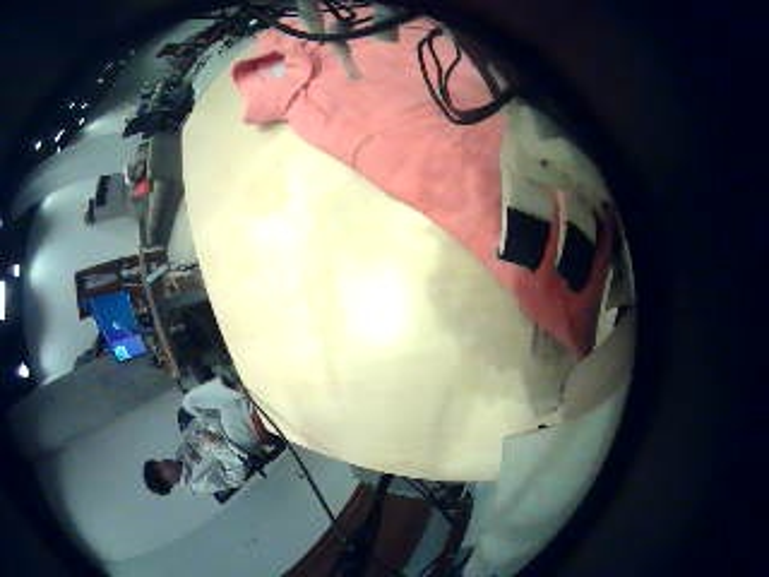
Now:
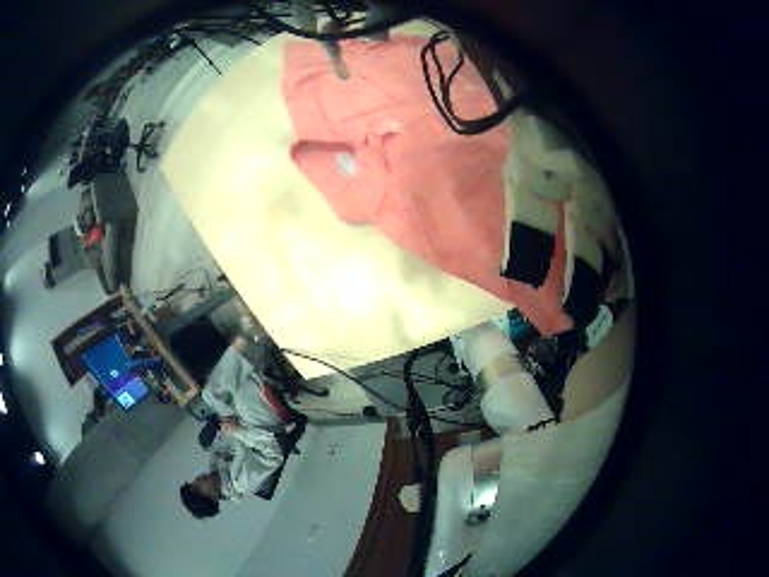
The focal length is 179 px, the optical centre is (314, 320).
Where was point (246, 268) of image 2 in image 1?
[217, 275]
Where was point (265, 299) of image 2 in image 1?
[232, 324]
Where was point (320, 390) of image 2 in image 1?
hidden
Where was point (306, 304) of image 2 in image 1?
[274, 355]
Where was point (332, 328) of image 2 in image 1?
[303, 402]
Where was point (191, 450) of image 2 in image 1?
[169, 419]
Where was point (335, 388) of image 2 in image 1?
hidden
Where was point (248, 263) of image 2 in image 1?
[219, 269]
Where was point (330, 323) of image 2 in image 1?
[300, 395]
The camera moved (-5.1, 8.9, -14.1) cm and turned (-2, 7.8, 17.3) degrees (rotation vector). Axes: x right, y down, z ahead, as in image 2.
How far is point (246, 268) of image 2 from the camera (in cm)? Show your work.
Same point in image 1: (217, 275)
Lens distortion: too large to triangulate
Depth by eye ≈ 37.0 cm
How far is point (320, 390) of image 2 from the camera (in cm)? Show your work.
Same point in image 1: hidden, so can't triangulate
Depth by eye ≈ 164.9 cm
